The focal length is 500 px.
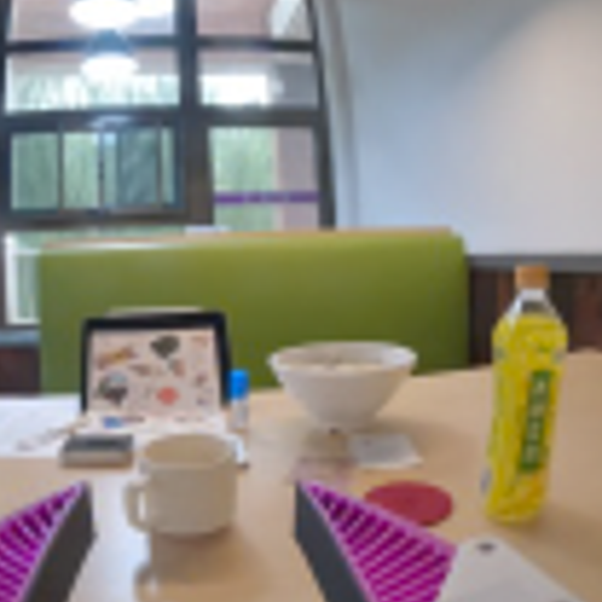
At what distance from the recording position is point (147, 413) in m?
0.758

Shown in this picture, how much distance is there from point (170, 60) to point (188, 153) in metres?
0.641

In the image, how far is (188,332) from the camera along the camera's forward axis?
0.853 metres

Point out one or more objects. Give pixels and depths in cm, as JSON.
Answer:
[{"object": "white mug", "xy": [182, 483], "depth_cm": 38.4}, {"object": "white bowl", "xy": [344, 384], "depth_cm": 61.8}, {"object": "small standing card", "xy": [147, 373], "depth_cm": 79.8}]

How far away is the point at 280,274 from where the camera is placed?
142.9cm

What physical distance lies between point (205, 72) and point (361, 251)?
7.074ft

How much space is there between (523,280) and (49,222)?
2.901 meters

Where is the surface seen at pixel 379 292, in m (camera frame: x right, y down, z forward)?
(0.235, -0.025, 1.497)

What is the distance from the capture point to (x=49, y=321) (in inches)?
50.54

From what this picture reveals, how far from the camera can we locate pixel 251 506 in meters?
0.460

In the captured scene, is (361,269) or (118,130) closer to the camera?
(361,269)

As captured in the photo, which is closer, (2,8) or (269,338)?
(269,338)

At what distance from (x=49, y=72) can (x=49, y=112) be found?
10.90 inches

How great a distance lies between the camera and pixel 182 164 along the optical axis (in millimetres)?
2996

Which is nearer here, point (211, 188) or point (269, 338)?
point (269, 338)

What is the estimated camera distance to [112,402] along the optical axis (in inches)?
29.73

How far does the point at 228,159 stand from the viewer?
3094 mm

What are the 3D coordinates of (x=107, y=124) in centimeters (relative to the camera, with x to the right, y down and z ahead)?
(-115.2, -109.2, 280.1)
